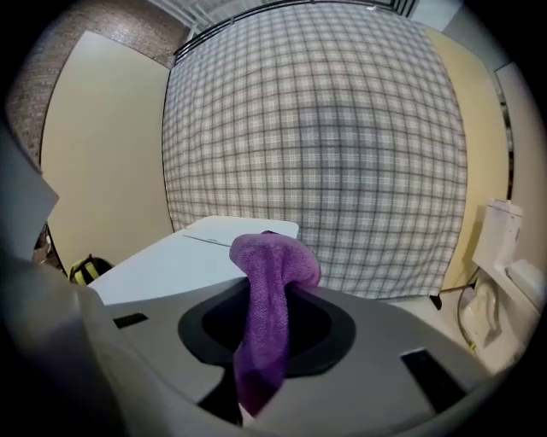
Query: Tell me the distance from the camera to the toilet lid seen at (x=163, y=269). I need it in m.
Result: 0.227 metres.
Query: camera to the cloth seen at (x=267, y=257) distance pls
I need it in m.
Result: 0.099 metres or so.
Query: Work out whether the spot at (x=254, y=257) or the spot at (x=342, y=122) is the more distant one.
Result: The more distant is the spot at (x=342, y=122).
Query: Give me the range from the camera to the spot at (x=220, y=274). I need it in m.
Result: That's 0.229 metres.
Query: How far into the scene is the spot at (x=160, y=207), counting from the camera? I need it in m.
Result: Somewhere near 0.835 metres.
Query: How far is the spot at (x=308, y=263) from me, looking through this camera? I need it in m.
Result: 0.102 metres from the camera.
Query: Of the spot at (x=263, y=120) and the spot at (x=331, y=276), which is a longer way from the camera?
Result: That would be the spot at (x=331, y=276).
Query: Find the real distance, not the image one, between the toilet lid seen at (x=163, y=269) and the cloth seen at (x=267, y=257). I need it in m.
Result: 0.288 metres
